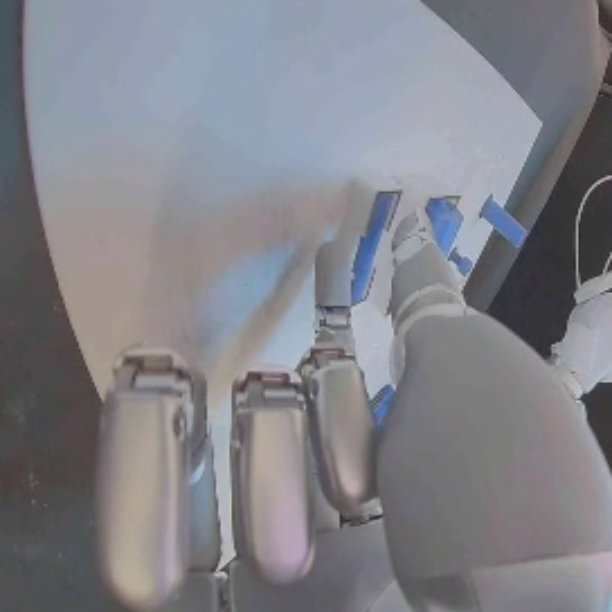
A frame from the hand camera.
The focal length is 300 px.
Is the spot at (469,158) more distant from the camera than 41 cm? Reply YES or NO. -> NO
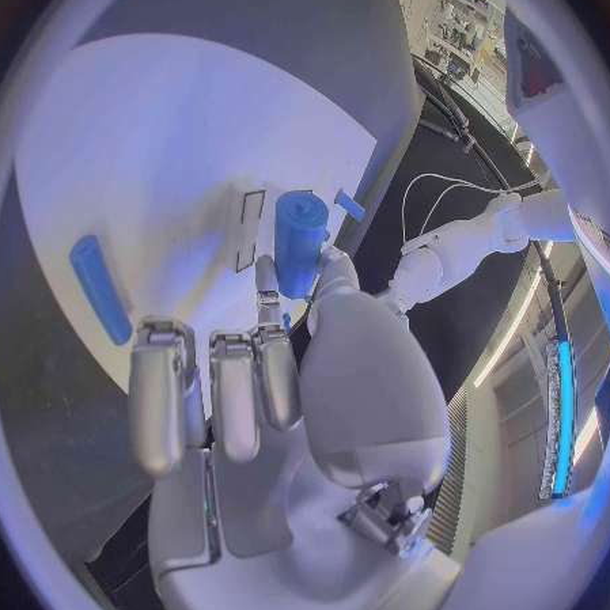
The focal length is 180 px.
Is the spot at (379,246) more distant from the camera than 140 cm? Reply YES or NO. -> NO
